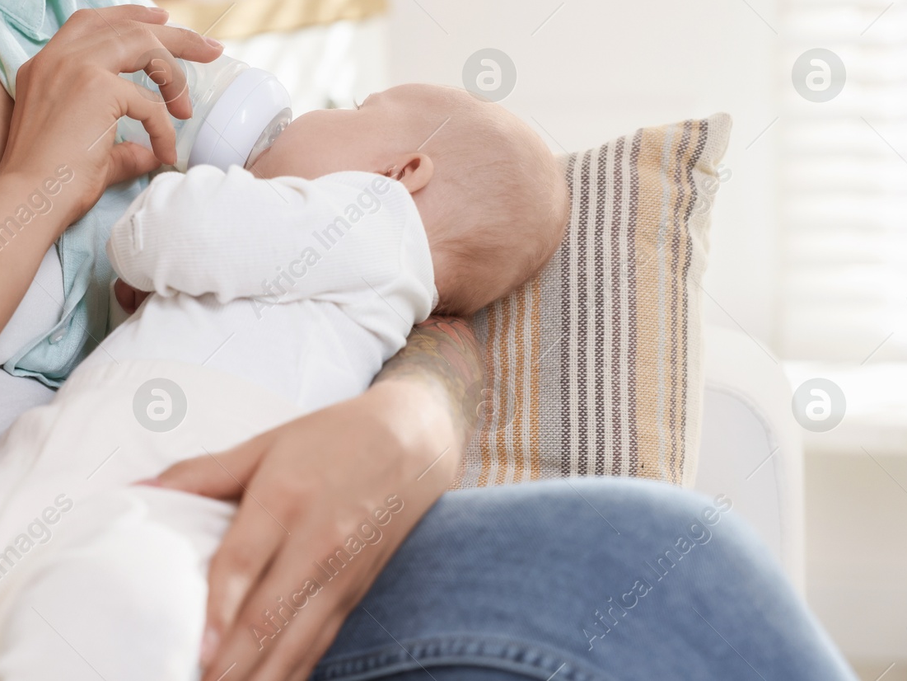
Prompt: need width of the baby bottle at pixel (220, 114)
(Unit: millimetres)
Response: 55 millimetres

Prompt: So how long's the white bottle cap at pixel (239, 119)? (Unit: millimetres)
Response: 58 millimetres

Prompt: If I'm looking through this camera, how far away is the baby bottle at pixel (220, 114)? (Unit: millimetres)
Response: 874 millimetres

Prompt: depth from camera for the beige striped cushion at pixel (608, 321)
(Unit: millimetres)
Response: 915 millimetres

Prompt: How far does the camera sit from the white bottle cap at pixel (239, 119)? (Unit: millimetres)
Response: 877 millimetres

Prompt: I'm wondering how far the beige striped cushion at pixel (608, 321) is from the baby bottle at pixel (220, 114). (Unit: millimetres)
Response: 235 millimetres

